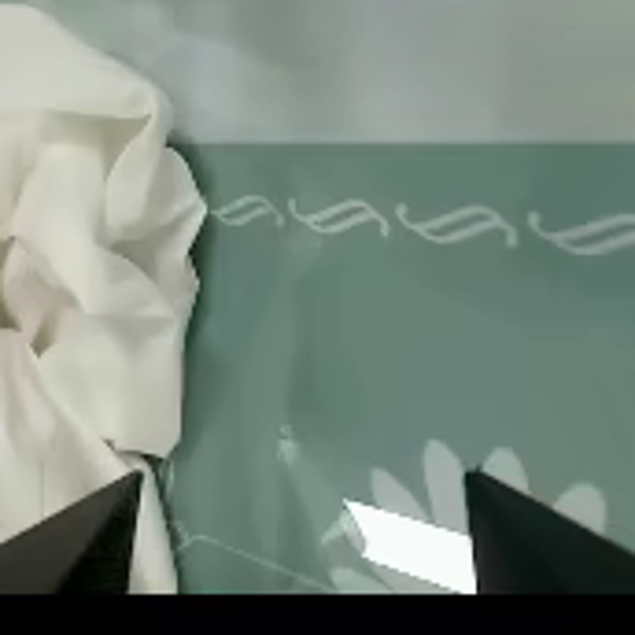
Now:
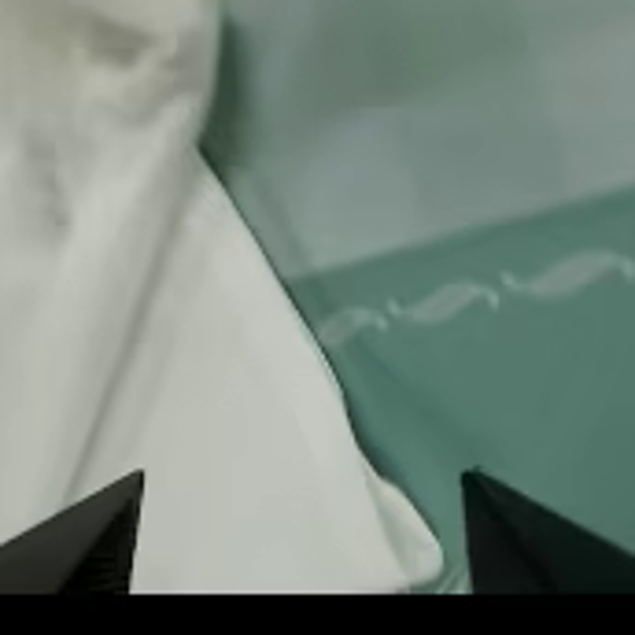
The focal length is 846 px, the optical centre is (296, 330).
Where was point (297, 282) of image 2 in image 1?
out of view
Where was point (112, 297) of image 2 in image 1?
out of view
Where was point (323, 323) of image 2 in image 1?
out of view
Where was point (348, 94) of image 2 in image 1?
out of view
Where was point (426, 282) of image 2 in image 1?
out of view
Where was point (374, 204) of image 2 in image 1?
out of view
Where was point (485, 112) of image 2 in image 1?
out of view
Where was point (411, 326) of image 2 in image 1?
out of view
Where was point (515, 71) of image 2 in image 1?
out of view
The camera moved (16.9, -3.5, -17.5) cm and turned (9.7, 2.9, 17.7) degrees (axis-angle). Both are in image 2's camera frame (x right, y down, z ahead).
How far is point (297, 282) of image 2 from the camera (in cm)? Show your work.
Same point in image 1: out of view, so can't triangulate
Depth ≈ 27.6 cm
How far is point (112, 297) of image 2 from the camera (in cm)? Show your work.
Same point in image 1: out of view, so can't triangulate
Depth ≈ 31.8 cm
